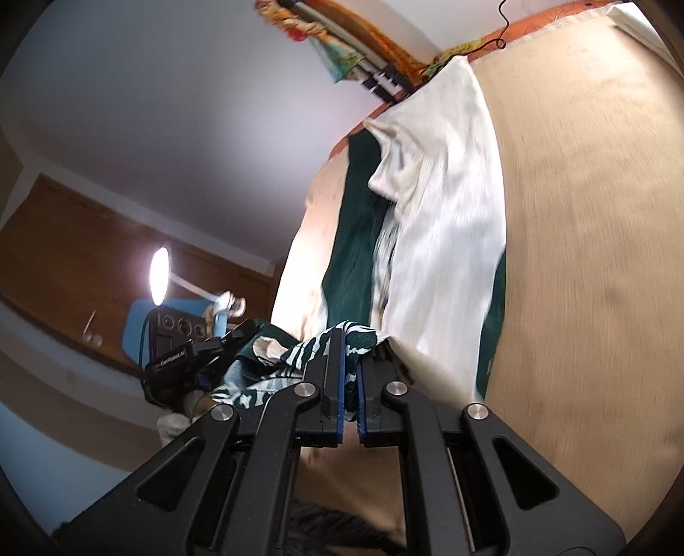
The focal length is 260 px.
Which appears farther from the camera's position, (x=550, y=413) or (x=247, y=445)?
(x=550, y=413)

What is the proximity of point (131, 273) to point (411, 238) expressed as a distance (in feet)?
4.80

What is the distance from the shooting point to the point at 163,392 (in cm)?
20.1

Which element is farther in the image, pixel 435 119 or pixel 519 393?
pixel 435 119

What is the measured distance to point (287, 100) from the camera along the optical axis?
0.52m

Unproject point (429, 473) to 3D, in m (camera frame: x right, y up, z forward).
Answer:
(0.019, -0.046, 0.045)

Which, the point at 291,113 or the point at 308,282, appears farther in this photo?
the point at 291,113

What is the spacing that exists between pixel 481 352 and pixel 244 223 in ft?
4.16

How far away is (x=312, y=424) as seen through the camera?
6.7 cm

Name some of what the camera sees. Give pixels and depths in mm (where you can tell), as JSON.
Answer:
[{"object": "garment", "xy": [355, 342], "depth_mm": 106}, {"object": "wooden cupboard", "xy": [86, 240]}]

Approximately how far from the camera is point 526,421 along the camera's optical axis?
110 millimetres

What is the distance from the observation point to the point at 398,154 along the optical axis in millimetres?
319

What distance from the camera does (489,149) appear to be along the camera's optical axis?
0.665 ft

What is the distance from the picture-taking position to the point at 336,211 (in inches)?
17.30

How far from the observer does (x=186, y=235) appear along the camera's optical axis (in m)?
1.41

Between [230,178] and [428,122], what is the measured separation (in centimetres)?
82.3

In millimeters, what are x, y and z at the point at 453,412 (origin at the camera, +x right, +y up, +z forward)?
(34, -43, 68)

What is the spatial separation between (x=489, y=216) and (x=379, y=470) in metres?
0.23
